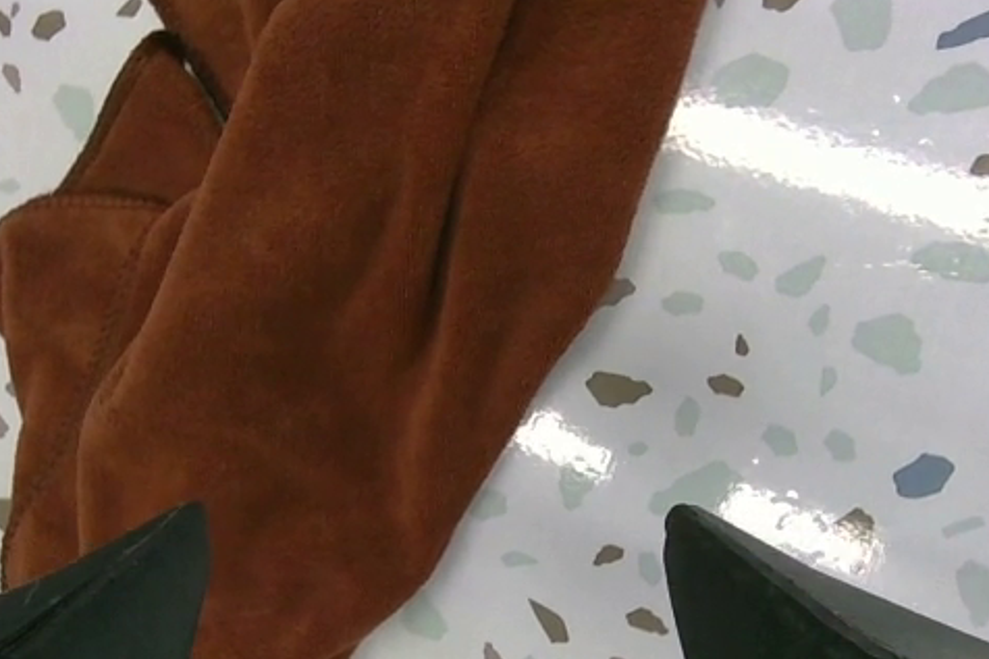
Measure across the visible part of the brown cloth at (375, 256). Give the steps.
Actual size ≈ 16.1 cm
Edge pixels: (103, 117), (561, 352)
Size in pixels = √((561 − 103)² + (352 − 117)²) = 515 px
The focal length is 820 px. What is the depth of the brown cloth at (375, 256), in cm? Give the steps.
Distance = focal length × actual size ÷ size in pixels = 820 × 16.1 ÷ 515 = 25.6 cm
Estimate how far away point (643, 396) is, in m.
0.248
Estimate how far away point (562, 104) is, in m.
0.222
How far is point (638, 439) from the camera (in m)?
0.251
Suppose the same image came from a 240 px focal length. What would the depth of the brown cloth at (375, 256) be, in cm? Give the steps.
Distance = focal length × actual size ÷ size in pixels = 240 × 16.1 ÷ 515 = 7.5 cm
